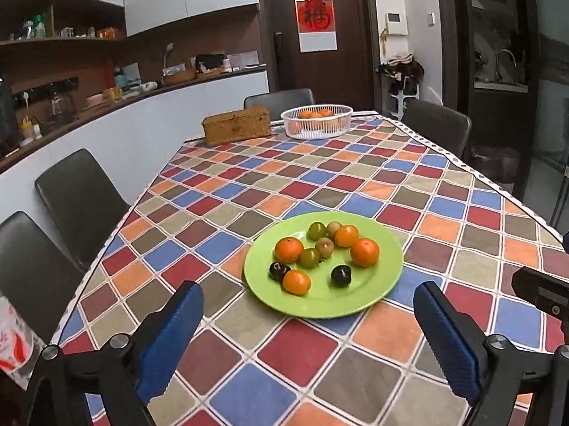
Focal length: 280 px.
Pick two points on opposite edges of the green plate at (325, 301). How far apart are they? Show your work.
True size ≈ 21.6 cm
Opposite edges: (244, 269), (402, 261)
Size in the image = √((402 − 244)² + (269 − 261)²) = 158 px
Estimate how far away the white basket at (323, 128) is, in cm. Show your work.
True size ≈ 22.9 cm
Opposite edges: (283, 123), (350, 120)
Size in the image = √((350 − 283)² + (123 − 120)²) = 67 px
Distance from the camera = focal length × true size ÷ size in the image = 280 × 22.9 ÷ 67 = 95.7 cm
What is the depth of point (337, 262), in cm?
39.1
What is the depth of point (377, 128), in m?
1.000
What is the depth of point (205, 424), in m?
0.199
